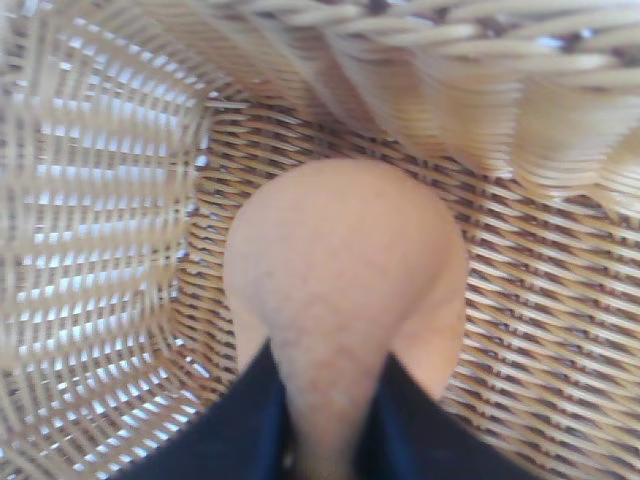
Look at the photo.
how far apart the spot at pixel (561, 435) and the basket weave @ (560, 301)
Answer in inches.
1.7 in

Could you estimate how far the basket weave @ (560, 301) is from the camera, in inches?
6.7 in

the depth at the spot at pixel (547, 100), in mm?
108 mm

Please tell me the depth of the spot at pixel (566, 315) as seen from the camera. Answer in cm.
17.0 cm

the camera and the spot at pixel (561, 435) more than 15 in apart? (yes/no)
no

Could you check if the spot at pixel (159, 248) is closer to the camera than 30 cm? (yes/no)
yes

